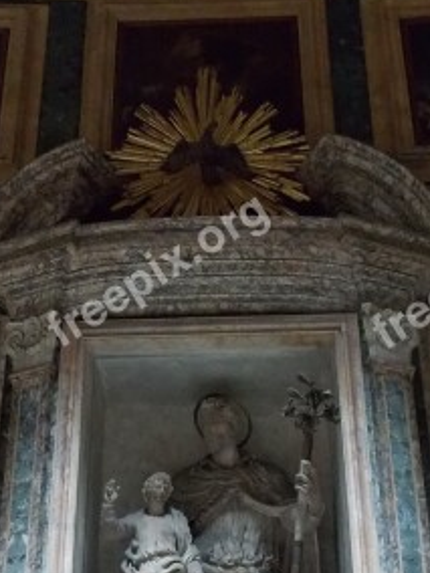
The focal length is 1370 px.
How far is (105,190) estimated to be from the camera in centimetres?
863

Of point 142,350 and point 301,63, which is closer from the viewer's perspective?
point 142,350

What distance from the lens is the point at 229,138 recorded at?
8.98 m

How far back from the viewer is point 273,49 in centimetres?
959

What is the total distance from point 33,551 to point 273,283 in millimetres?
2120

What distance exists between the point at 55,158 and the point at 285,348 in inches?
72.9

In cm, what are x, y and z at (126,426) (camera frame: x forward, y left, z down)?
(840, 55, 87)

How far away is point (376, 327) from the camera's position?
782cm

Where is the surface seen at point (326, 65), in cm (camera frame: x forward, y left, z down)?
(942, -76, -151)

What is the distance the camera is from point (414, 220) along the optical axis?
830 centimetres

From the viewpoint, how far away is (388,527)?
712 cm

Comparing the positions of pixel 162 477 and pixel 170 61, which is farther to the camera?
pixel 170 61

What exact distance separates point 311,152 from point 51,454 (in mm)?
2547

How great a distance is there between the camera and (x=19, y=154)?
8.99 metres

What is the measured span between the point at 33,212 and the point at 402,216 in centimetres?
226

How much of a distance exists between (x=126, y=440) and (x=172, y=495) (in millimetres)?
685

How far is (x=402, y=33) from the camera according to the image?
31.5 ft

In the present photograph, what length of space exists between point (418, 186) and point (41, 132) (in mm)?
2574

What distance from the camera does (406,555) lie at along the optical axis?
7.05 metres

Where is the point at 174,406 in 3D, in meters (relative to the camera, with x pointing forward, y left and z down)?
(8.45, 0.25, 0.75)

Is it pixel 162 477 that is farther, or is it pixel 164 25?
pixel 164 25
